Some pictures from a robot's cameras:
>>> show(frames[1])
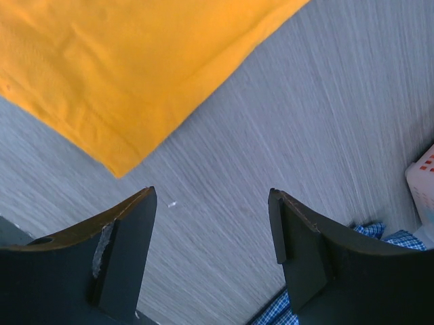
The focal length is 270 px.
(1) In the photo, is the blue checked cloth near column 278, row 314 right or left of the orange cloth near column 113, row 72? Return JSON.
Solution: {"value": "right"}
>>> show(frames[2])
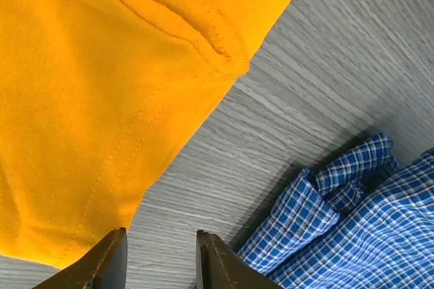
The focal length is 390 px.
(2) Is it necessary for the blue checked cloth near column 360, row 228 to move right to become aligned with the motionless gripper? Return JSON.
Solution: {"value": false}
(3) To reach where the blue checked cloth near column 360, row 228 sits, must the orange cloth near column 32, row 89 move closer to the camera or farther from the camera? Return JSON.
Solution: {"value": "farther"}
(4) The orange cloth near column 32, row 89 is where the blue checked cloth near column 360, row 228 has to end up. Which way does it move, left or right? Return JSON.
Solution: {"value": "left"}
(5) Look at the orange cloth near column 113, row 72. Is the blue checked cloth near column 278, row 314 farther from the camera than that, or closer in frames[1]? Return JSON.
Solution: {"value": "farther"}
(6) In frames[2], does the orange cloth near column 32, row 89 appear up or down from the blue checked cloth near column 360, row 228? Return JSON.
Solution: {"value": "up"}
